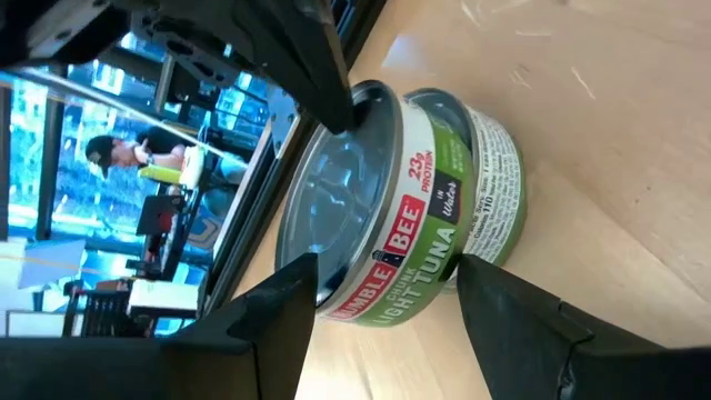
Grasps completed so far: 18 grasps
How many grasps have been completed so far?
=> 18 grasps
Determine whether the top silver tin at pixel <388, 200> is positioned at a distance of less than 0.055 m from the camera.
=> no
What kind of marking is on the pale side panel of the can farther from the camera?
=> small black printed text
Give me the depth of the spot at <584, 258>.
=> Looks like 0.105 m.
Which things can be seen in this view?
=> Two cans, black gripper parts, a wooden surface, and a person in a cap with furniture by windows in the background.
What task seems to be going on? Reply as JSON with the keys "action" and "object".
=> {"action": "grasping", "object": "can"}
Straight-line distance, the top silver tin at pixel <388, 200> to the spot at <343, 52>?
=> It comes to 0.225 m.
